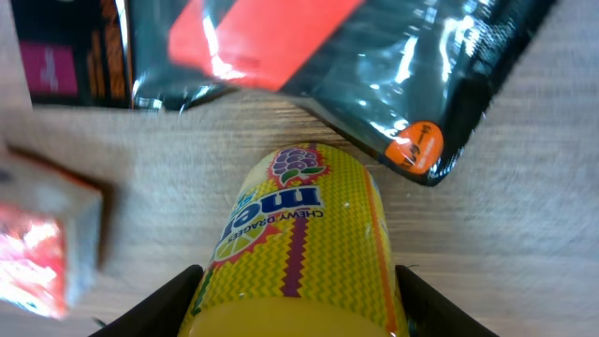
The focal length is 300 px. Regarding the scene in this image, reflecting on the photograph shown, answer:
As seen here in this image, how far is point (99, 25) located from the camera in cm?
9.4

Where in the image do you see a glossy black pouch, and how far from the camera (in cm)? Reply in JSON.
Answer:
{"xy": [375, 65], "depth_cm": 8.6}

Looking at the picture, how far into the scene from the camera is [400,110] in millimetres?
93

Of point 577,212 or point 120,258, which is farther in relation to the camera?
point 120,258

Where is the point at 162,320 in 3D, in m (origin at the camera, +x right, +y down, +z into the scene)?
(-0.029, 0.033, 0.066)

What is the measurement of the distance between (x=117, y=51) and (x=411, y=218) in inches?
5.11

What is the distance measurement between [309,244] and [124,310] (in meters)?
0.184

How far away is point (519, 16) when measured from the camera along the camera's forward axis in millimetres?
80

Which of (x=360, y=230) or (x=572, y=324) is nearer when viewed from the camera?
(x=360, y=230)

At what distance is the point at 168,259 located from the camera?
0.165 metres

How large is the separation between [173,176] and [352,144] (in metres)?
0.080

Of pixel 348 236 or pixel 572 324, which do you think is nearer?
pixel 348 236

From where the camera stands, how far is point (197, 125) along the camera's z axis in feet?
0.401

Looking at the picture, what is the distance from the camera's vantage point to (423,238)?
13.9 cm

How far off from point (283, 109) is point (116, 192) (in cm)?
9.3

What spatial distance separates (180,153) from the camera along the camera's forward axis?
0.425 feet

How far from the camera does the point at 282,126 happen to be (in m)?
0.119

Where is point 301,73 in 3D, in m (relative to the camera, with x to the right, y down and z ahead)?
(0.002, -0.027, 0.088)
